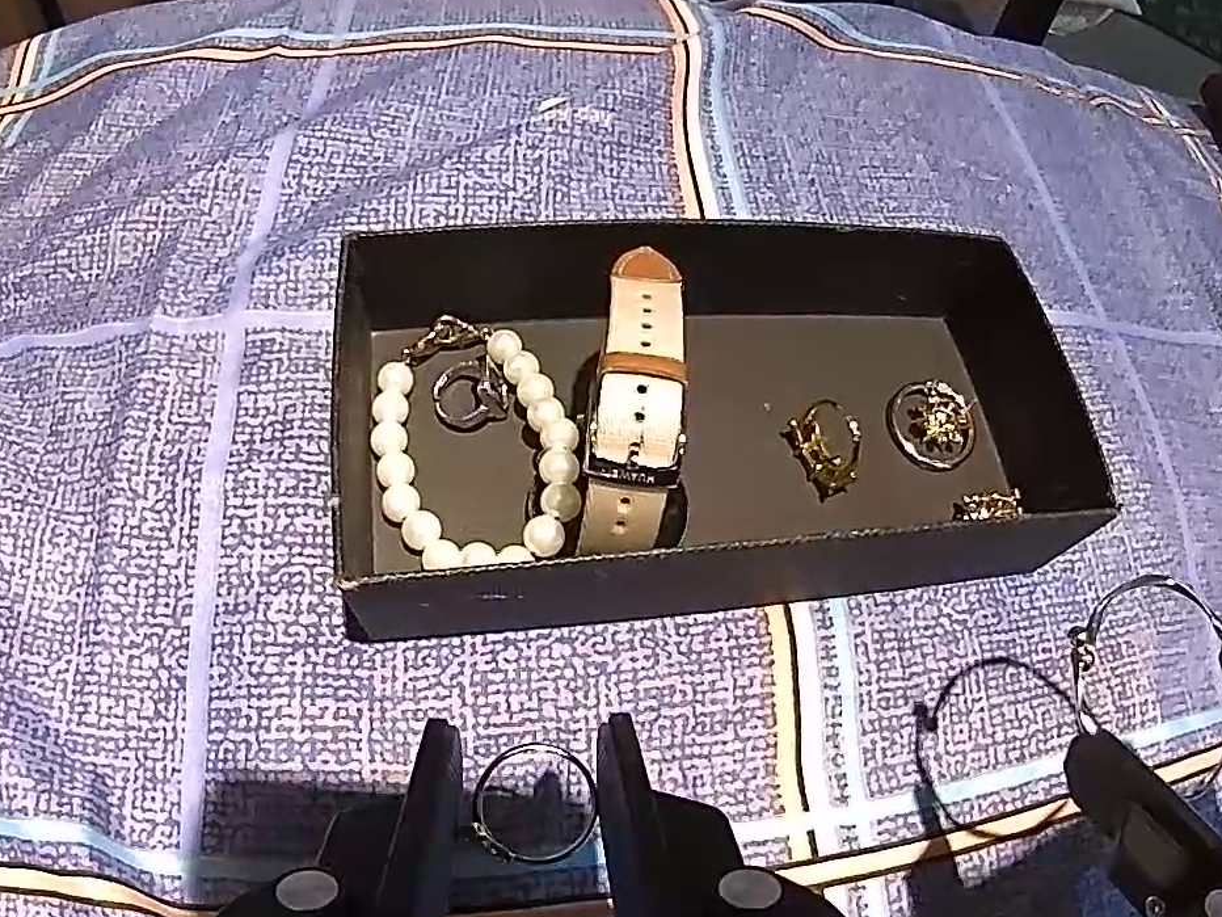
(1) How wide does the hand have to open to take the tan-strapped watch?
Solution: 2 cm
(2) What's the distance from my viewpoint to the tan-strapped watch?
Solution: 16 cm
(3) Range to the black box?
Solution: 24 cm
